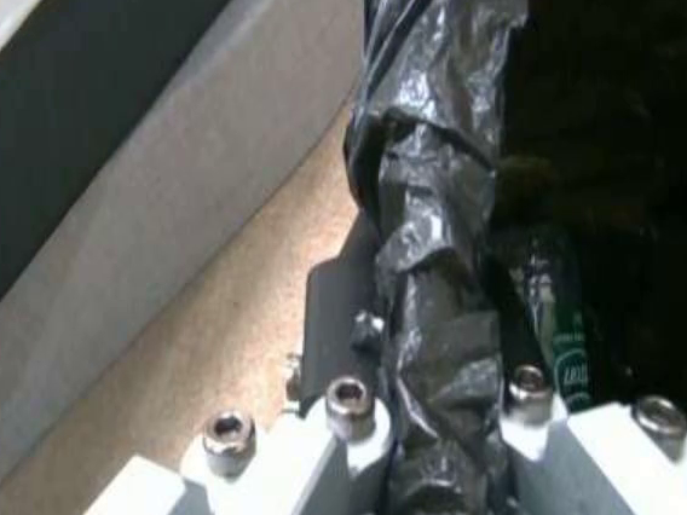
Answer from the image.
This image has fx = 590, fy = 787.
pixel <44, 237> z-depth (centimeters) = 51.0
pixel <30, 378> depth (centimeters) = 56.2
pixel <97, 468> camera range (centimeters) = 56.7
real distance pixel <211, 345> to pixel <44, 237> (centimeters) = 17.9
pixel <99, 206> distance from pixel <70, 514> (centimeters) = 22.3
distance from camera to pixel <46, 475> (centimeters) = 57.8
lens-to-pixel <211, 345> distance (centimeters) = 60.5
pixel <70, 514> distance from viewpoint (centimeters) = 55.0
